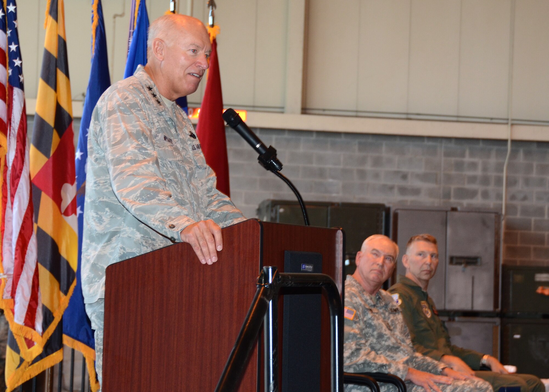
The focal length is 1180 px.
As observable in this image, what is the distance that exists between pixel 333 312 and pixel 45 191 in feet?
11.4

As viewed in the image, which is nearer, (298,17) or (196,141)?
(196,141)

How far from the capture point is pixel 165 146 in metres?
3.06

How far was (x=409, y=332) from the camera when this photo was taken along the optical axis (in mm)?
6406

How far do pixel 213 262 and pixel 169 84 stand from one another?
3.71 ft

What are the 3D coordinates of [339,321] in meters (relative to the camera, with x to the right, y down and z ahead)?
(0.13, 0.25, 2.32)

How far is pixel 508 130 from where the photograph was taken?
37.6 feet

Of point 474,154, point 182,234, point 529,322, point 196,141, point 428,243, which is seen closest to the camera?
point 182,234

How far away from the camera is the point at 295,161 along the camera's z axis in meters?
11.5

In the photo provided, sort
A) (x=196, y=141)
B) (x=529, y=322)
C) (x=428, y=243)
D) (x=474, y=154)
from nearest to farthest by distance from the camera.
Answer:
(x=196, y=141) < (x=428, y=243) < (x=529, y=322) < (x=474, y=154)

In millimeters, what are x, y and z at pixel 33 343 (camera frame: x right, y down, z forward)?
(-1073, 660, 5242)

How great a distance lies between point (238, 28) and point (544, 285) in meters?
3.90

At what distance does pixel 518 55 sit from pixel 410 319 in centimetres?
591

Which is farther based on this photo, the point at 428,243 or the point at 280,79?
the point at 280,79

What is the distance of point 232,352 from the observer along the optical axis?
5.77 ft

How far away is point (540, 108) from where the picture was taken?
467 inches

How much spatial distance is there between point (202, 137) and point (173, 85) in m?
4.27

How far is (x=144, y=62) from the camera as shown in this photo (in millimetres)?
6406

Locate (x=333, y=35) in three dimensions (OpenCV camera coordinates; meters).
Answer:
(0.59, -1.59, 11.66)

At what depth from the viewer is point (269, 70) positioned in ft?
38.0

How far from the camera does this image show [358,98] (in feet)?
38.4

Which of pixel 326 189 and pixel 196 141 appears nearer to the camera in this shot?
pixel 196 141

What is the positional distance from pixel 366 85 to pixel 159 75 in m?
8.57
